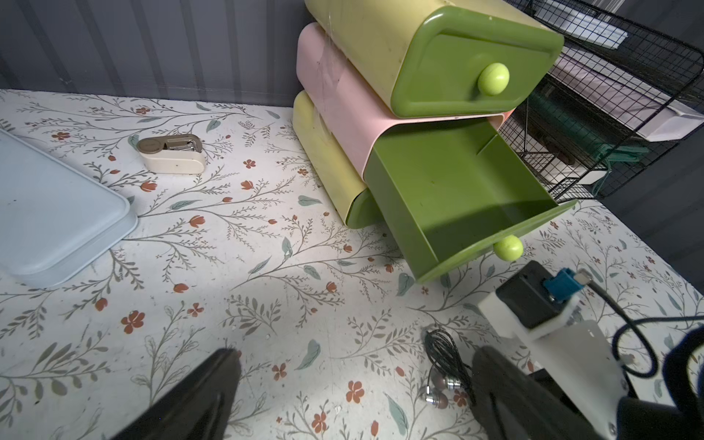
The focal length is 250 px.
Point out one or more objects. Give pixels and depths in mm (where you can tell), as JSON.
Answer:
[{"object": "pale blue lid", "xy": [57, 228]}, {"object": "small beige stapler", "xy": [171, 154], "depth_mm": 291}, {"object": "top drawer", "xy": [476, 61], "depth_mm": 201}]

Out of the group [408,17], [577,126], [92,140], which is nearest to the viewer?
[408,17]

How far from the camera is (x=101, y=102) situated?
34.6cm

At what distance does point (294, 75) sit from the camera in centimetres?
45.4

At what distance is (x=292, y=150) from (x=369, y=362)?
297mm

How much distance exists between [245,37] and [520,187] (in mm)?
448

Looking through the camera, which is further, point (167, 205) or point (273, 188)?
point (273, 188)

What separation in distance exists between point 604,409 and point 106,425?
318 mm

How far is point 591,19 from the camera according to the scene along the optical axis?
44.9 centimetres

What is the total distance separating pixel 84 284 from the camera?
0.213m

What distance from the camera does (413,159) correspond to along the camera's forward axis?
296mm

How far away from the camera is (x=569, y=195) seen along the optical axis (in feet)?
1.658

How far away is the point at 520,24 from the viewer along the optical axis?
0.198 m

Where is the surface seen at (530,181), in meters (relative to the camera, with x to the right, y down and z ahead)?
(0.209, -0.041, 0.289)

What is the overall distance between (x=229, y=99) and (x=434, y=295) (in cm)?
45.9

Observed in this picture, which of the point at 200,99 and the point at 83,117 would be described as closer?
the point at 83,117

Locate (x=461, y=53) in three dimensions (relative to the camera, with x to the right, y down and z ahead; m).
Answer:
(0.084, -0.119, 0.188)

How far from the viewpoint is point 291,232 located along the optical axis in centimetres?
29.7
